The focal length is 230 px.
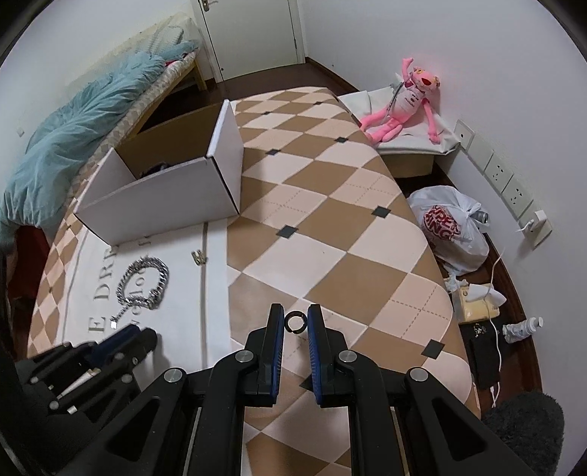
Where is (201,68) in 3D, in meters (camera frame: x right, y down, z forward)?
(-0.907, -1.710, 1.732)

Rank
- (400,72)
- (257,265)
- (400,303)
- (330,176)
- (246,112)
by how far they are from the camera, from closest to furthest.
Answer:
(400,303) < (257,265) < (330,176) < (246,112) < (400,72)

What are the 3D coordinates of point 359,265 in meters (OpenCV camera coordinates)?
(0.049, 0.020, 0.169)

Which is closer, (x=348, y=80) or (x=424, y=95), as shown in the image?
(x=424, y=95)

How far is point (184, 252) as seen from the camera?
0.199 metres

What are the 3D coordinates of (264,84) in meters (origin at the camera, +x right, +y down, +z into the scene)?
(-0.237, -1.278, 1.619)

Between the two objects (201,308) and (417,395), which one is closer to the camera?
(417,395)

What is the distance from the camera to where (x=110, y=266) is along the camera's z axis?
0.670ft

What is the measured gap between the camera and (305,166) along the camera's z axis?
9.44 inches

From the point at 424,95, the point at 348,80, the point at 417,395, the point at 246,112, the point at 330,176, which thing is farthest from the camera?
the point at 348,80

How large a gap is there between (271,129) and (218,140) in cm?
14.9

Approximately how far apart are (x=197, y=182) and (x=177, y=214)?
4.7 cm

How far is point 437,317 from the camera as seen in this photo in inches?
5.35

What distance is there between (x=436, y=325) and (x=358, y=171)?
16.2 centimetres

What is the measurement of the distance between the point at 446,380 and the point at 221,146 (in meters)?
0.248

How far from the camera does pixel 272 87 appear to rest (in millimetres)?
1556

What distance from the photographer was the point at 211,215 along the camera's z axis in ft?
0.686

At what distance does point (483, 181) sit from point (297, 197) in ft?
2.138

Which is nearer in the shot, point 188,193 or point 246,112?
point 188,193

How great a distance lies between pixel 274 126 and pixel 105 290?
299mm

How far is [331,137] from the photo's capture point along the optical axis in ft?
0.875

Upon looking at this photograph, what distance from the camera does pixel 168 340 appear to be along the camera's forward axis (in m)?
0.153

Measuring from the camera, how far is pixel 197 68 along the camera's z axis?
1.632 meters
